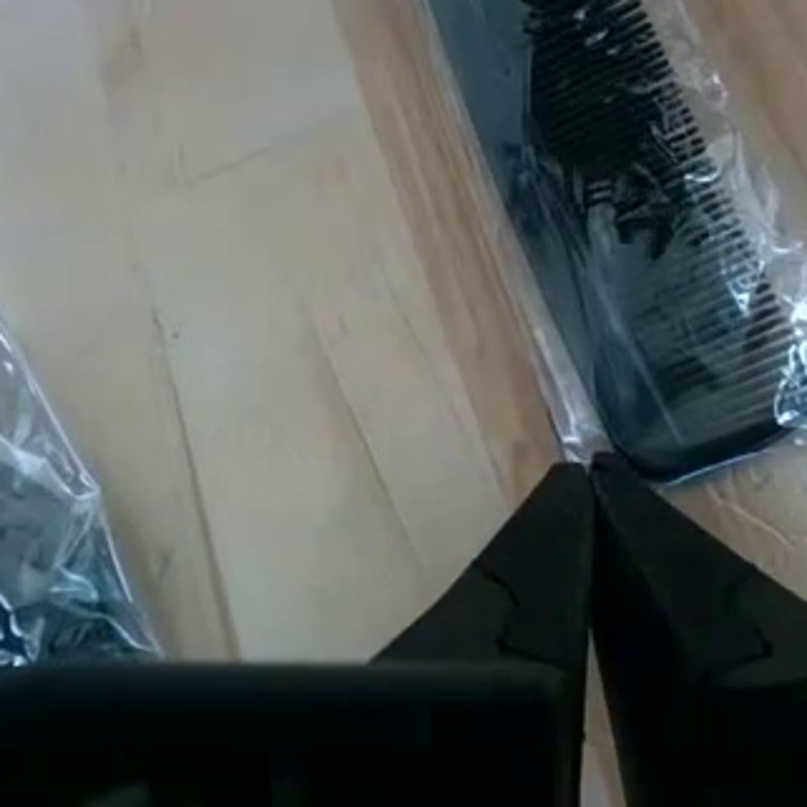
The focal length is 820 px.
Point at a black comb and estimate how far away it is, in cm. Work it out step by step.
Pixel: (702, 363)
Edges: (508, 211), (695, 118)
Size in pixels = sqrt((695 - 508)^2 + (211 - 118)^2) = 209 px
Physical size ≈ 2.3 cm
Distance from the camera = focal length * physical size / size in pixels = 820 * 2.3 / 209 = 9.0 cm
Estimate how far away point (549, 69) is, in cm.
9.4
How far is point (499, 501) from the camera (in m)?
0.086
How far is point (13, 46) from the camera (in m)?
0.109
